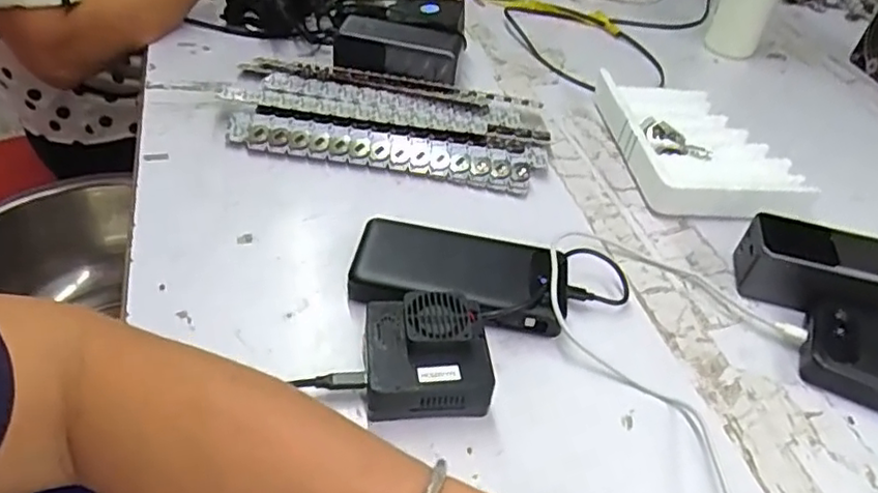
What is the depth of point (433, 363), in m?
0.392
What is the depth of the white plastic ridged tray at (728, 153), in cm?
64.3
